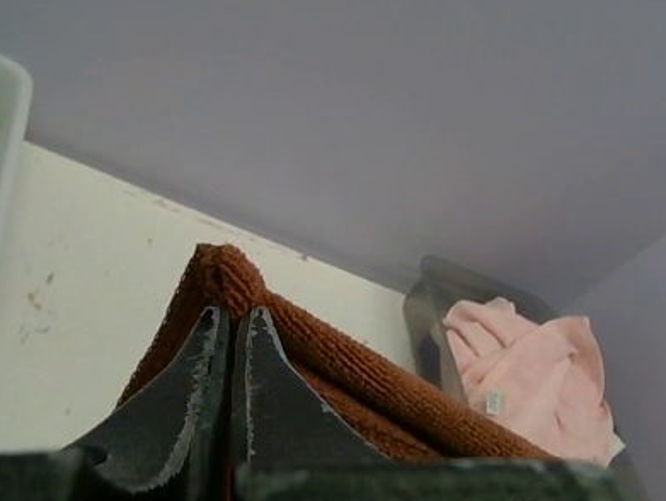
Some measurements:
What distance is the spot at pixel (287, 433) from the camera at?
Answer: Roughly 3.2 in.
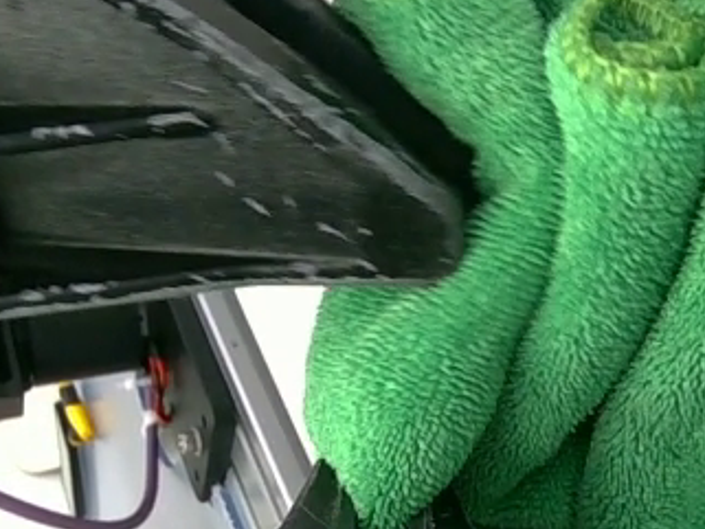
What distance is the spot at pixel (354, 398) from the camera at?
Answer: Roughly 4.4 in.
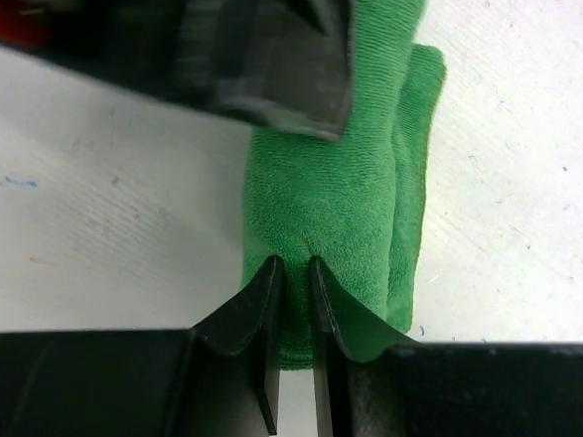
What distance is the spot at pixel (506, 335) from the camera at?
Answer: Roughly 8.6 in.
